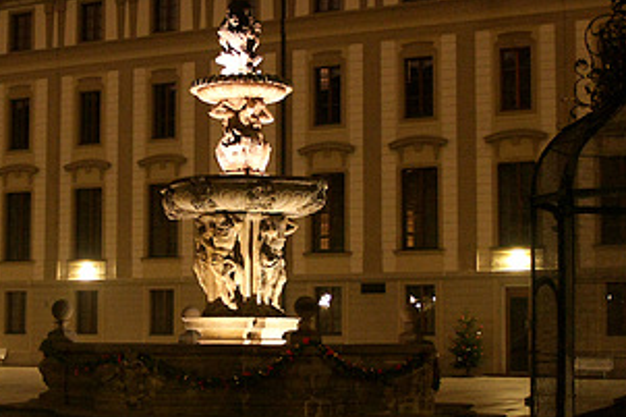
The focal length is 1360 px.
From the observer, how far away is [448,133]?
37.4 meters

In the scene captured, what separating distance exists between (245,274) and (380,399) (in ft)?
10.1

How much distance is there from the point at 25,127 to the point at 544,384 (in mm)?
35679

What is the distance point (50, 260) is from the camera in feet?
140

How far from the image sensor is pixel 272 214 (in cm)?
1867

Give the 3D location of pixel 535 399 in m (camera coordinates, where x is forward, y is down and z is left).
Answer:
(9.40, 1.31, -1.52)

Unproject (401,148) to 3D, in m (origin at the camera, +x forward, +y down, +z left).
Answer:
(37.95, -1.66, -2.43)

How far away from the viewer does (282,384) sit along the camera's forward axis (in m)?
15.8

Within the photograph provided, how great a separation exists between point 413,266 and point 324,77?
6.21 metres

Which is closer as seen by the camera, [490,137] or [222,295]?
[222,295]

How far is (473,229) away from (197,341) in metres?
19.7

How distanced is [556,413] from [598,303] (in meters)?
18.5

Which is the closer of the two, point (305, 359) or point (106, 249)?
point (305, 359)

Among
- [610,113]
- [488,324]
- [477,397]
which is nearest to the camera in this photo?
[610,113]

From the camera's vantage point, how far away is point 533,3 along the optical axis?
36.6m

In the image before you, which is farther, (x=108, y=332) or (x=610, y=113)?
(x=108, y=332)

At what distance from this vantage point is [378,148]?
38.3 meters

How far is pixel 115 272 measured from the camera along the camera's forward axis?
136 feet

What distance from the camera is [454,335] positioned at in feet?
121

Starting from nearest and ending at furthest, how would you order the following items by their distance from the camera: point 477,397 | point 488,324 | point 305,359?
1. point 305,359
2. point 477,397
3. point 488,324

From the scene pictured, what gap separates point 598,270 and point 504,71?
2199 centimetres

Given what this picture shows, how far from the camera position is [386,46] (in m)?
38.5

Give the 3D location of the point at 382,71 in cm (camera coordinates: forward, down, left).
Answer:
(3845, -384, -194)
